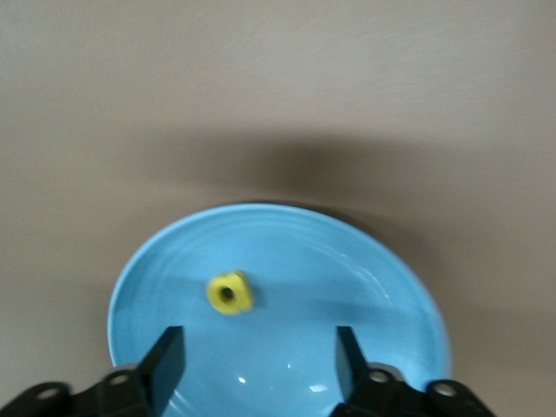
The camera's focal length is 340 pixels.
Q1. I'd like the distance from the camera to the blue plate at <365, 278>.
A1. ~7.4 inches

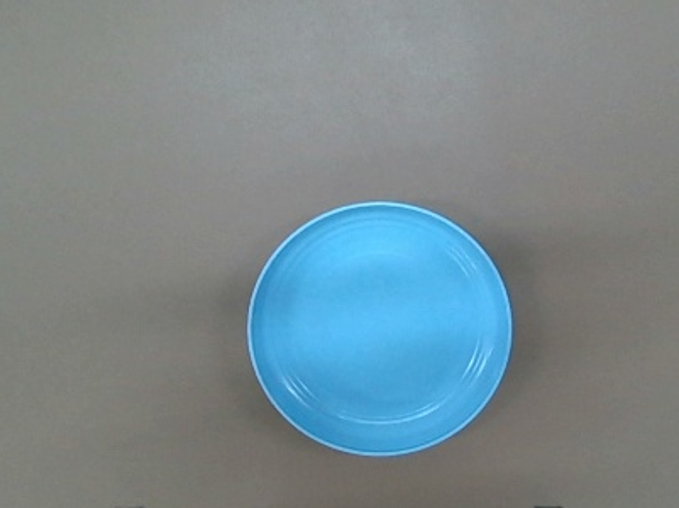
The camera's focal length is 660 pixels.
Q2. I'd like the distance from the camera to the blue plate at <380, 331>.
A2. ~20.0 inches

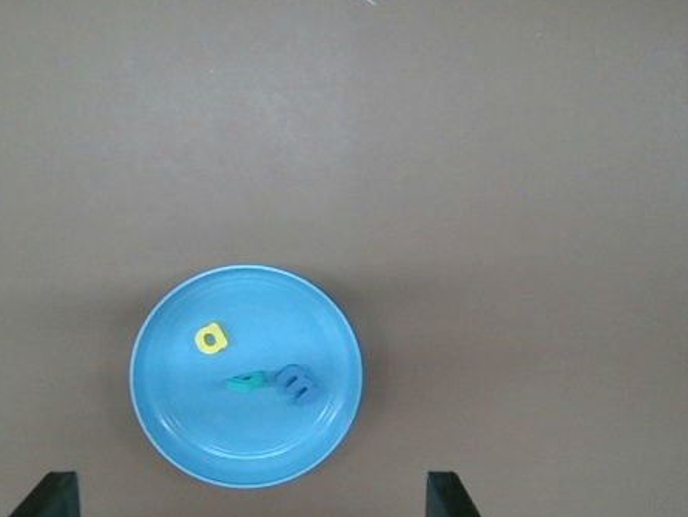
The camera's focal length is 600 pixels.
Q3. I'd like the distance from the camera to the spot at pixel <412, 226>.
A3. ~21.1 inches

